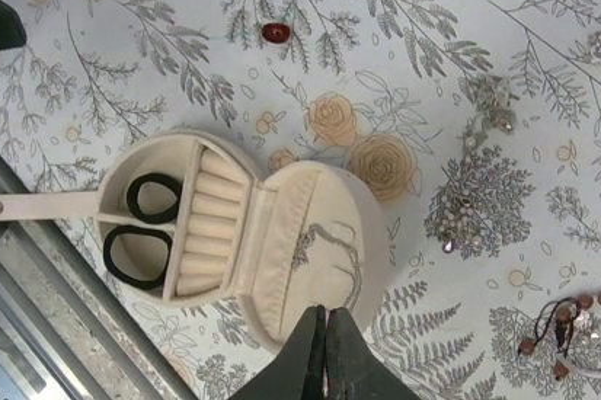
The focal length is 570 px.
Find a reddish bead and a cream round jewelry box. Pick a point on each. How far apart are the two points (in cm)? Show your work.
Reddish bead: at (275, 34), depth: about 33.1 cm
Cream round jewelry box: at (285, 242), depth: about 30.5 cm
Gap in the image plane: about 12.2 cm
Depth gap = 33.1 - 30.5 = 2.6 cm
Straight-line distance = sqrt(gap in the image plane^2 + depth gap^2) = sqrt(12.2^2 + 2.6^2) = 12.5 cm
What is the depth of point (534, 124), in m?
0.31
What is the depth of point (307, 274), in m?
0.29
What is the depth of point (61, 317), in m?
0.38
